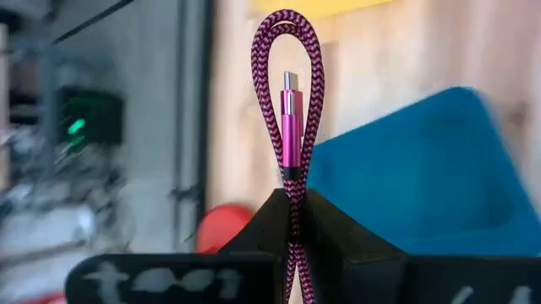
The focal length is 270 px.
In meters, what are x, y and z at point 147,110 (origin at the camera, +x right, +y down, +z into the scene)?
(-0.977, -0.348, 2.130)

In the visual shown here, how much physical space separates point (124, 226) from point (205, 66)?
2.417 meters

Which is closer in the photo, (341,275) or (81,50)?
(341,275)

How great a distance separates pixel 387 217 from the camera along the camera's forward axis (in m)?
0.290

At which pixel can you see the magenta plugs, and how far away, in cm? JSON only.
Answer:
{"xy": [290, 127], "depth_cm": 9.5}

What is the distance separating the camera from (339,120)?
322mm

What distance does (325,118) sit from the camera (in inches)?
13.10

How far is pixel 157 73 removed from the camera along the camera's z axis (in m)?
2.043

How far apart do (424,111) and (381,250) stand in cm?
19.3

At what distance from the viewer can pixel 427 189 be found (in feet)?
0.876

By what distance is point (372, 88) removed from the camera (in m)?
0.298

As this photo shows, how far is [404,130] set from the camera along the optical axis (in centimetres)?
27.6

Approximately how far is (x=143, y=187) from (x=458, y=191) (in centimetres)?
231.7

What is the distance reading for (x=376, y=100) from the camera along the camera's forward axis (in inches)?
11.63

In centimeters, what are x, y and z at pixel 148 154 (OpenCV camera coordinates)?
(-96.4, -0.5, 212.0)

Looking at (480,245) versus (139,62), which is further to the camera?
(139,62)

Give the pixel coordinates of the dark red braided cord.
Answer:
(287, 93)

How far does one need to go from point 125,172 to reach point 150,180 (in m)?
0.405

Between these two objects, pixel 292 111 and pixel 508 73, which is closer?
pixel 292 111
